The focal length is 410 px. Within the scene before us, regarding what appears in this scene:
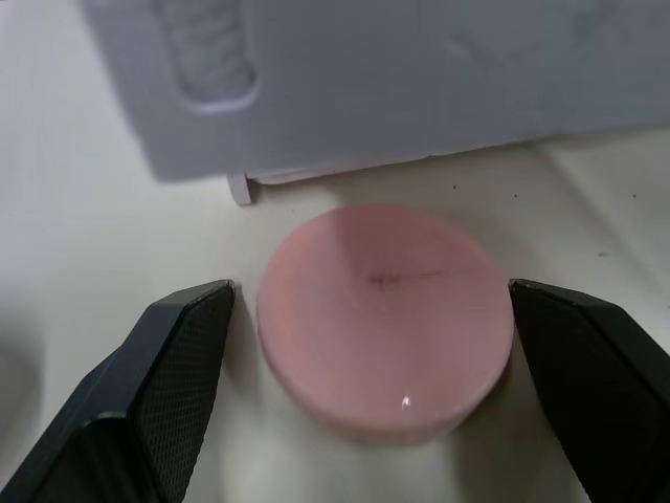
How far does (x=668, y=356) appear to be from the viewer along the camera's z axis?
0.204ft

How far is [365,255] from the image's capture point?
0.09m

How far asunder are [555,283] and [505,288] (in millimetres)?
32

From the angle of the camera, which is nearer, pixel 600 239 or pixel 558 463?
pixel 558 463

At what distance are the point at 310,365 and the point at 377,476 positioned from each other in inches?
1.06

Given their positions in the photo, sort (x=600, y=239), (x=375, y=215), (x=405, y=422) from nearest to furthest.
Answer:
(x=405, y=422)
(x=375, y=215)
(x=600, y=239)

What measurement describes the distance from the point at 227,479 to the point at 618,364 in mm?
74

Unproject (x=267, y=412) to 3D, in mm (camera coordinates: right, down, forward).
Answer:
(-15, 35, 89)

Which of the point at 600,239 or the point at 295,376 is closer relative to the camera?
the point at 295,376

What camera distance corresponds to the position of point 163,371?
0.06 metres

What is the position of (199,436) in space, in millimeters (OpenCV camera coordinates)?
(-27, 37, 81)

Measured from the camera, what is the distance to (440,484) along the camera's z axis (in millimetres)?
79

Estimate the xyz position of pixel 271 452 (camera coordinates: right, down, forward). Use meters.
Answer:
(-0.013, 0.042, 0.085)

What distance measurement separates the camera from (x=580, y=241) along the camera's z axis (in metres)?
0.12

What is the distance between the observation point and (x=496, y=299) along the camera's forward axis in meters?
0.08

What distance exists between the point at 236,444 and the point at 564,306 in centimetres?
7.1

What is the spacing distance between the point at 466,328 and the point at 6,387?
0.350 ft

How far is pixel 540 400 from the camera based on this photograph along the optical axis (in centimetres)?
8.7

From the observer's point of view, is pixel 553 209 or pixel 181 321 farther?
pixel 553 209

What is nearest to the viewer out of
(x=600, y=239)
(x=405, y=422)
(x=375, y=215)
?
(x=405, y=422)

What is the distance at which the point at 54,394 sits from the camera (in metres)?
0.10

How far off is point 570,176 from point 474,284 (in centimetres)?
7.3

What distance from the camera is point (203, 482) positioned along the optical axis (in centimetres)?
8.2
